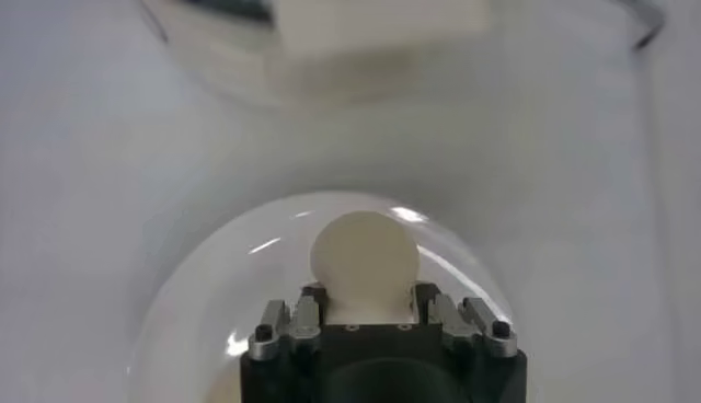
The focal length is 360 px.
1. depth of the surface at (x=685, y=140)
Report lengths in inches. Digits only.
14
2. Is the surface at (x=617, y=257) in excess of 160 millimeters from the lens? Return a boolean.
true
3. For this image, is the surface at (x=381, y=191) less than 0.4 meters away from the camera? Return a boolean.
true
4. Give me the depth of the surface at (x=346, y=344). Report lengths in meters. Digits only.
0.14
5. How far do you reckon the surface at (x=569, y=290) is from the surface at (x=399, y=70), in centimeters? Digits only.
25
